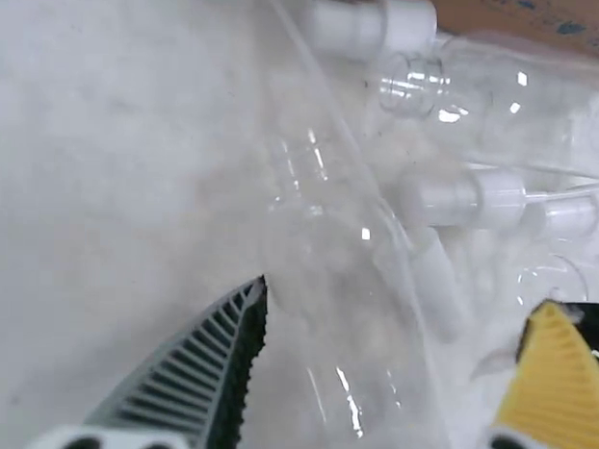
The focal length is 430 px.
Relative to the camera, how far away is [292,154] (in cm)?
15.1

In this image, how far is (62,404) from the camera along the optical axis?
4.88 inches

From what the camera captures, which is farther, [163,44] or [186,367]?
[163,44]

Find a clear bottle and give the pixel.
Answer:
[329, 282]

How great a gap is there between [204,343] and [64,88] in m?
0.088

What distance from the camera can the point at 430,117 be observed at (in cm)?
17.0

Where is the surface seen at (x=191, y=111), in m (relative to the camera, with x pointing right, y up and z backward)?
(-0.035, 0.037, -0.141)

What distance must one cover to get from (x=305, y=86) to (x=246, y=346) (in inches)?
3.63

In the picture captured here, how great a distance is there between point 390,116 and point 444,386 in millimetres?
107

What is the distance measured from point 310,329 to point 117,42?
11.2 cm

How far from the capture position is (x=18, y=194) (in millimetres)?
124

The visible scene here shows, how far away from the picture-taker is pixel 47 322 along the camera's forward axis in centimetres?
12.4

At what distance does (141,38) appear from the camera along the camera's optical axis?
0.137 meters

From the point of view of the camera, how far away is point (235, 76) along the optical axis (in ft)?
0.477

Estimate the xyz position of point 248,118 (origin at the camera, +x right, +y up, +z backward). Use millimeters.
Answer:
(-17, 36, -147)

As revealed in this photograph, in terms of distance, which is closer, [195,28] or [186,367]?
[186,367]

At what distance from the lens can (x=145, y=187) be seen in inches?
5.32

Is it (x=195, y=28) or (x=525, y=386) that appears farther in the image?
(x=195, y=28)
